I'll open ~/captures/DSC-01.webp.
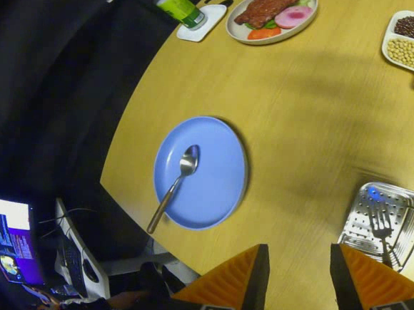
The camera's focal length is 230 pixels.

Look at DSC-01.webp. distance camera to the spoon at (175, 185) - 17.1 inches
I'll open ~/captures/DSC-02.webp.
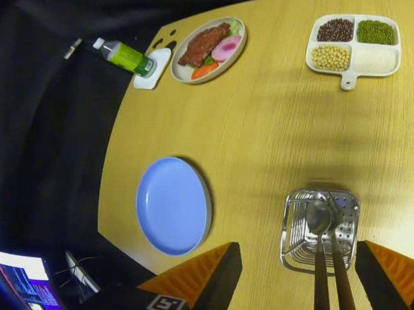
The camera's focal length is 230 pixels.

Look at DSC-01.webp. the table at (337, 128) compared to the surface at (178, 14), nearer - the table at (337, 128)
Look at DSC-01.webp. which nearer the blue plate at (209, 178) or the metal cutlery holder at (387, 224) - the metal cutlery holder
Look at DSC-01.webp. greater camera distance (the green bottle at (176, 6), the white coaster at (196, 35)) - the white coaster
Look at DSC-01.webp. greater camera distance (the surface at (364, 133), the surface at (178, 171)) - the surface at (178, 171)
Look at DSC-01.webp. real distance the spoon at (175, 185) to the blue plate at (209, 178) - 3.0 inches
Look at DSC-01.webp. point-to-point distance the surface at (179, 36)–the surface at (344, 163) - 22.4 inches
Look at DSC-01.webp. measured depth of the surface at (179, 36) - 22.8 inches
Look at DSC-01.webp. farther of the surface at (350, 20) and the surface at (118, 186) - the surface at (118, 186)
